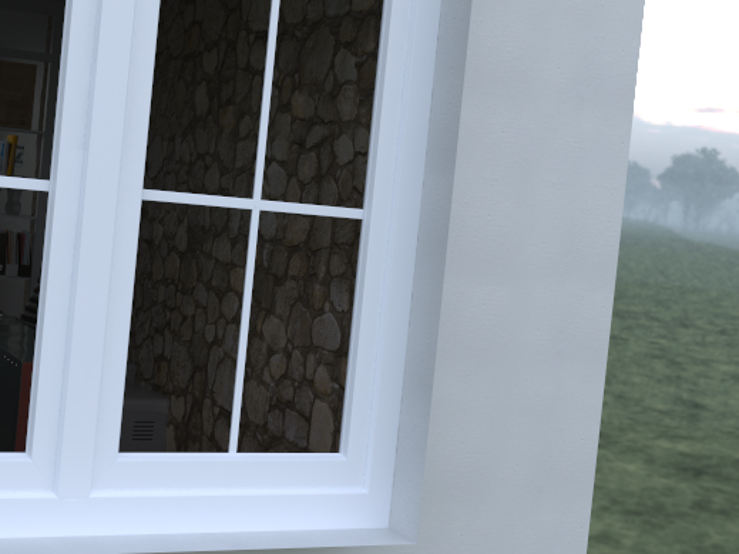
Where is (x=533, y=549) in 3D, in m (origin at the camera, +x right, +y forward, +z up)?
(0.42, 3.35, -0.70)

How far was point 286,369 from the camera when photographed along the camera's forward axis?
5038mm

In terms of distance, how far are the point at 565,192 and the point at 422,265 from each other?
58 cm

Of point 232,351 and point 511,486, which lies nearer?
point 511,486

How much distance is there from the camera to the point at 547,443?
334 cm

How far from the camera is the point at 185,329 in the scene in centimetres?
601

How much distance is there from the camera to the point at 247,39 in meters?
5.58

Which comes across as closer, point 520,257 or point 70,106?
point 70,106

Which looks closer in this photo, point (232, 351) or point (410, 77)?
point (410, 77)

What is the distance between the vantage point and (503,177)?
3.19 m

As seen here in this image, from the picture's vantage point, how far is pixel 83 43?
8.25ft

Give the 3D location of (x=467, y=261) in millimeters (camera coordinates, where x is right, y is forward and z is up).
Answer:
(242, 3163, 40)

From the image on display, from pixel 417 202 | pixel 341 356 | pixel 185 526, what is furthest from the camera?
pixel 341 356

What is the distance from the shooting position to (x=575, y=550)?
3418mm

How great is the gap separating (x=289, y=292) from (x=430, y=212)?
7.26ft

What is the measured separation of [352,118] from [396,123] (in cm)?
181

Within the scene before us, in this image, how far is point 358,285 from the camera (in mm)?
2898

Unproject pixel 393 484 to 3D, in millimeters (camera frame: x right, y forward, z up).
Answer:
(54, 2957, -481)

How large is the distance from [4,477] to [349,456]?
0.79 metres

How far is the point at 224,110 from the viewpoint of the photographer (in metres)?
5.73

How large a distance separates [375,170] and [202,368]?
123 inches

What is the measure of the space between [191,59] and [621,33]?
326 centimetres

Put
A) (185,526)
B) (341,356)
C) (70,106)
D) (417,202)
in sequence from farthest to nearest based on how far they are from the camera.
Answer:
(341,356) → (417,202) → (185,526) → (70,106)
